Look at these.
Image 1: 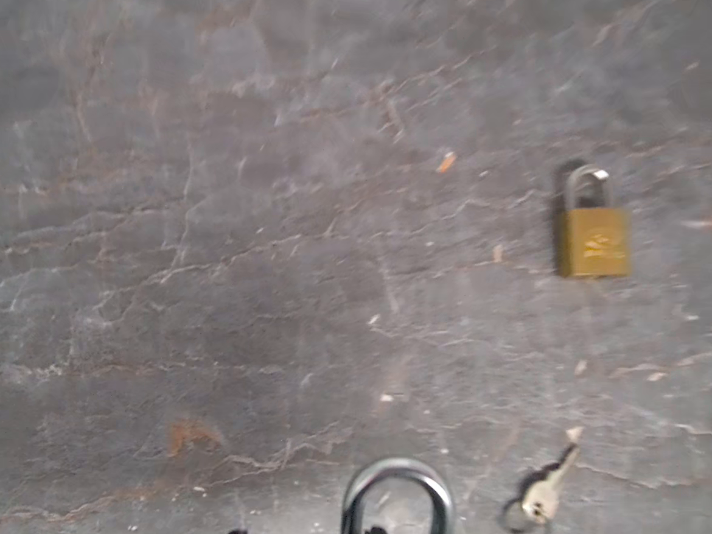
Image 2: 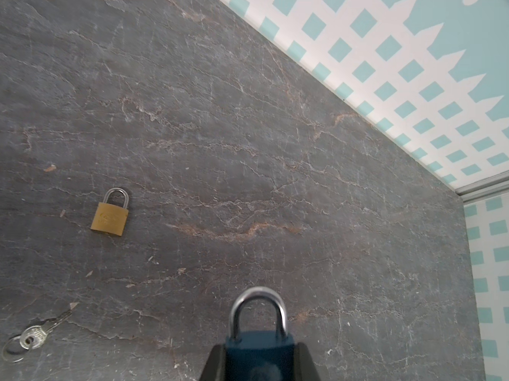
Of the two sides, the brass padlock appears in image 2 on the left.
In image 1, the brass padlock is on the right.
